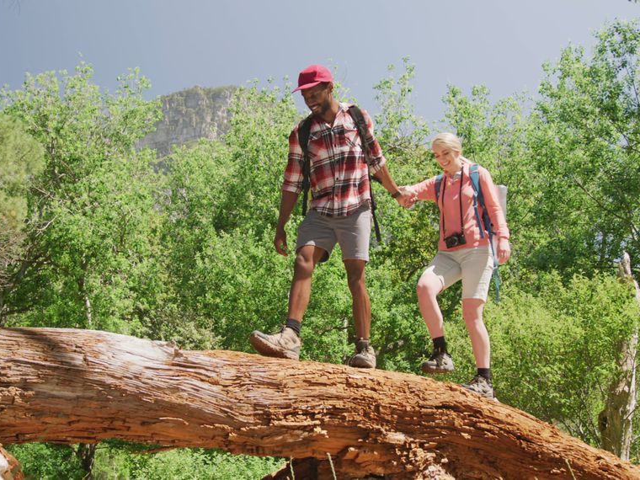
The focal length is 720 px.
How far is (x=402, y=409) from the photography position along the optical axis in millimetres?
4786

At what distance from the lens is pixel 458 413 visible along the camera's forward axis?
191 inches

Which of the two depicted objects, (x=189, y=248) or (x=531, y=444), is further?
(x=189, y=248)

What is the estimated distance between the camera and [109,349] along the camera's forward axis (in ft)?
14.7

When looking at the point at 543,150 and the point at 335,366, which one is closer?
the point at 335,366

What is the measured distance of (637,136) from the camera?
23.6 metres

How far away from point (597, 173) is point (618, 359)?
31.6 feet

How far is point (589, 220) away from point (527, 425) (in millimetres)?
19859

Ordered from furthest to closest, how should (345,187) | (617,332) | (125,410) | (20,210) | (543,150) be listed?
1. (543,150)
2. (20,210)
3. (617,332)
4. (345,187)
5. (125,410)

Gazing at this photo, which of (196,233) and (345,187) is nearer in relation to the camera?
(345,187)

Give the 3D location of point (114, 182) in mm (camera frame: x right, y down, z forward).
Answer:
(-6691, -1883, 23508)

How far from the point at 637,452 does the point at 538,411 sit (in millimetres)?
2621

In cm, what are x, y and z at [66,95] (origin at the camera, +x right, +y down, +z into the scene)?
(-953, -542, 2702)

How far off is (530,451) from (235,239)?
18.1m

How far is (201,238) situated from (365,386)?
22.0 m

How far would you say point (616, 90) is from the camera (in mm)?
24285

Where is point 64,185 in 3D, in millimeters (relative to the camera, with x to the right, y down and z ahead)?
(-8815, -1874, 24835)

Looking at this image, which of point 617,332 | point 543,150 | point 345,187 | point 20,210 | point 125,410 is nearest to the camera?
point 125,410

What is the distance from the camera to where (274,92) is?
1155 inches

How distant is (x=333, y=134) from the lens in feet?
17.3

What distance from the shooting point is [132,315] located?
2503 centimetres

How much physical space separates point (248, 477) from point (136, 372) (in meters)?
14.6

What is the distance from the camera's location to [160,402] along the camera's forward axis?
4.45 meters
